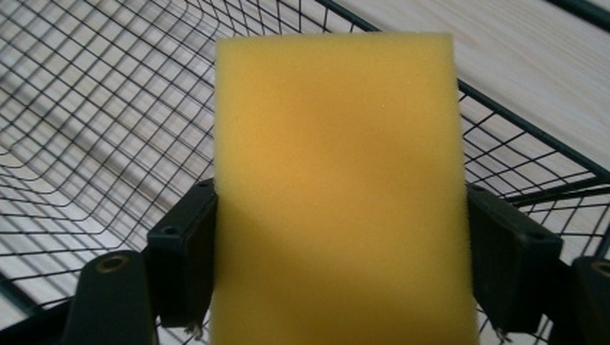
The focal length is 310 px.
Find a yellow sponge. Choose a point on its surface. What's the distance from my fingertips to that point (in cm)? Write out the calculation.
Where the fingertips would meet: at (329, 190), depth ≈ 11.2 cm
Yellow sponge: at (344, 255), depth ≈ 7.9 cm
Forward = object depth - fingertip depth = 7.9 - 11.2 = -3.3 cm
Right of the fingertips ≈ 0.1 cm
Down from the fingertips ≈ 1.4 cm
Total distance = sqrt(forward^2 + right^2 + down^2) = sqrt((-3.3)^2 + 0.1^2 + 1.4^2) = 3.6 cm
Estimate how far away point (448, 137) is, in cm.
8.2
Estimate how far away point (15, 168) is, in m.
0.19
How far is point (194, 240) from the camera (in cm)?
6.7
